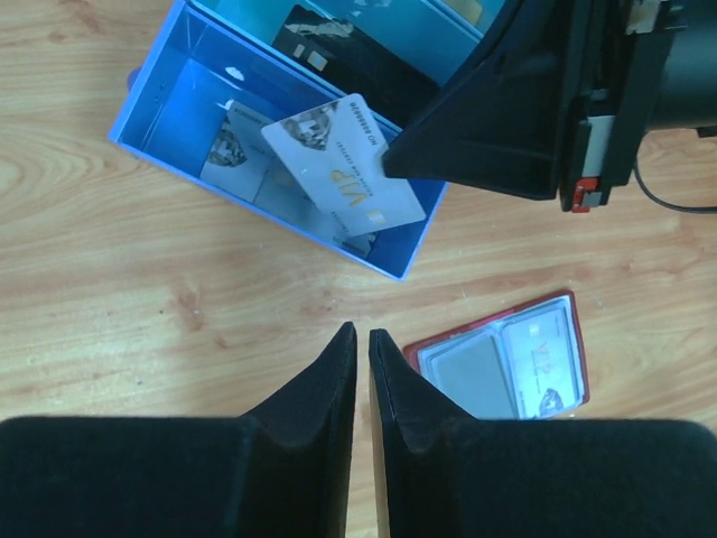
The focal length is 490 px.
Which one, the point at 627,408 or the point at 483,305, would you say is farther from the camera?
the point at 627,408

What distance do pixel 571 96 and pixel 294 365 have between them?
0.242 m

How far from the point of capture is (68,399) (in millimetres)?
293

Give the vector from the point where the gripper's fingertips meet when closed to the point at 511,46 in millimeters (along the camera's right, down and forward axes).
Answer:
(53, -99, 21)

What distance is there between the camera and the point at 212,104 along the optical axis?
0.302m

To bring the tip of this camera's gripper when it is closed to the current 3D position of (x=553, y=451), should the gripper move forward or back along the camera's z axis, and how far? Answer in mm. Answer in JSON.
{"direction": "back", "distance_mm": 117}

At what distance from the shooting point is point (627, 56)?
14.9cm

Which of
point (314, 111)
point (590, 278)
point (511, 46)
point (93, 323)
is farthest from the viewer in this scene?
point (590, 278)

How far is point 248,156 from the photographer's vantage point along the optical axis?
309 millimetres

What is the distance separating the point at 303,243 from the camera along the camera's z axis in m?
0.332

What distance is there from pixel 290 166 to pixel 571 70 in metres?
0.136

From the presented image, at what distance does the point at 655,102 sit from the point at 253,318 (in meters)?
0.253

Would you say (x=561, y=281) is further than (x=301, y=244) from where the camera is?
Yes

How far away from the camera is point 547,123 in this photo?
0.194m

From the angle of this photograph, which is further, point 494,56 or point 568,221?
point 568,221

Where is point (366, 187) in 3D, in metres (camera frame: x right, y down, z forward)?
(0.004, -0.042, 0.249)

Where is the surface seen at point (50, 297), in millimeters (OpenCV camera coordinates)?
(-182, 17, 286)

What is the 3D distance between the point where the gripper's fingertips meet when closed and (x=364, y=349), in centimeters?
20.6

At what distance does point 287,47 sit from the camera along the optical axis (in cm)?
30.7

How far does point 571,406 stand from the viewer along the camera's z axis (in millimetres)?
408

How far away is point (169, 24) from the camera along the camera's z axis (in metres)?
0.223

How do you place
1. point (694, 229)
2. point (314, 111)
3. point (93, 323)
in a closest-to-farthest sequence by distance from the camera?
point (314, 111) → point (93, 323) → point (694, 229)

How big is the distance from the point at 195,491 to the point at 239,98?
308 mm

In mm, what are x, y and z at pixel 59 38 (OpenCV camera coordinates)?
(-171, -132, 277)

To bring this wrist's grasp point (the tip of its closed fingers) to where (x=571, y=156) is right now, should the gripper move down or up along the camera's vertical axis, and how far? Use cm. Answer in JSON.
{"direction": "up", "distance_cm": 6.2}

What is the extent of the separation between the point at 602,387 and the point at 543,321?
0.334 feet

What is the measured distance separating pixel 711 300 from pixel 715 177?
12.0 cm
